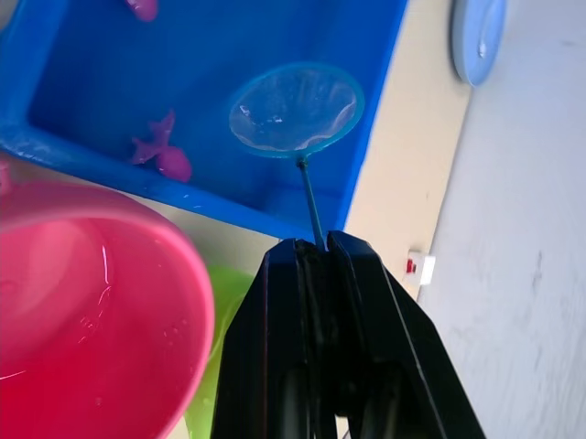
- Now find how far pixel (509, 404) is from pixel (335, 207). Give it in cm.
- ~50.7 centimetres
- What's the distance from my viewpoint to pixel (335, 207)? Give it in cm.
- 24.1 centimetres, roughly.
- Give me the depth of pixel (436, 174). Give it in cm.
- Pixel (436, 174) sits about 59.9 centimetres away.
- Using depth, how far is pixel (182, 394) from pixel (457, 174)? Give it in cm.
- The distance is about 61.9 centimetres.
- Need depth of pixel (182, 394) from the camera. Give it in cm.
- Roughly 14.7 centimetres from the viewpoint.
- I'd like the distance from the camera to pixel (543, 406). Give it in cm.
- Around 51.0 centimetres.
